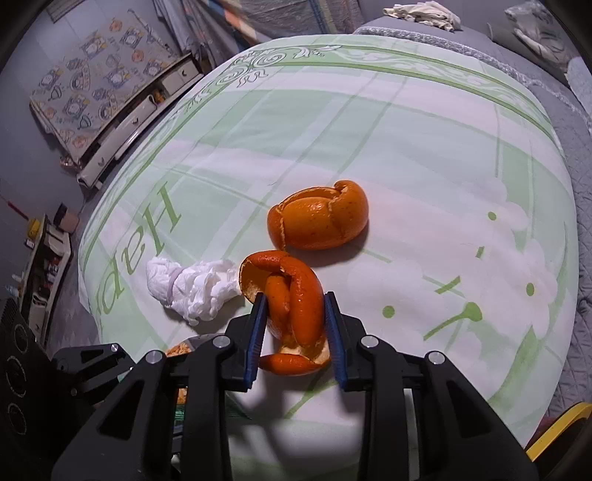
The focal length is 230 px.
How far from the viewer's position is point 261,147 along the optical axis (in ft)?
0.744

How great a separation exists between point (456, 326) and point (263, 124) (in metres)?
0.275

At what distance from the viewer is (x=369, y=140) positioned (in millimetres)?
191

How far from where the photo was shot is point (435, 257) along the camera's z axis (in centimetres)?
12.9

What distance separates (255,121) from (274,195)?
0.431ft

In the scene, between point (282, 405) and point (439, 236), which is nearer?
point (282, 405)

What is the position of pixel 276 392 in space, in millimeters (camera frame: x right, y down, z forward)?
(-12, 95, 120)

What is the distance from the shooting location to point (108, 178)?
1.750 m

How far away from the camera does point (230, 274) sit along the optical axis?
0.513 ft

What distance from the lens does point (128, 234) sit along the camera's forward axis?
23.3cm

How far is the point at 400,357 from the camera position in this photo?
2.79 inches

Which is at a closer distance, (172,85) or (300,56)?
(300,56)

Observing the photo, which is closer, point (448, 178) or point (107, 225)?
point (448, 178)

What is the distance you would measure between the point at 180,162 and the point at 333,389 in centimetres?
30.1

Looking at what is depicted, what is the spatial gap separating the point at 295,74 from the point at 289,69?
0.105 feet

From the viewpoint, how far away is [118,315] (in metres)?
0.180

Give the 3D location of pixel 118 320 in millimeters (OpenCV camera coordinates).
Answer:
(-191, 85, 177)

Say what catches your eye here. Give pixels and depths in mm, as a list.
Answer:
- curled orange peel [292, 307]: 106 mm
